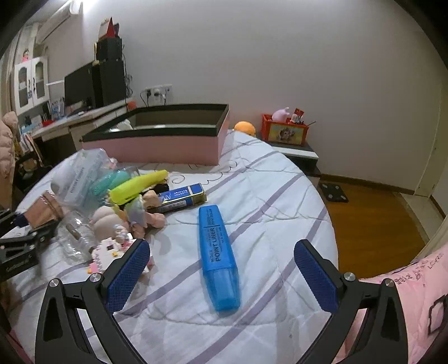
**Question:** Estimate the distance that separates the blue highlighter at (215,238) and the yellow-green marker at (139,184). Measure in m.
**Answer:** Approx. 0.090 m

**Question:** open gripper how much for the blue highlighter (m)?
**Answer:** Approx. 0.025 m

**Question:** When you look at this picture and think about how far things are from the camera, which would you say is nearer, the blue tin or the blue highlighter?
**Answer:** The blue highlighter

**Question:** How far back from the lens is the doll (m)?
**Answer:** Approx. 0.125 m

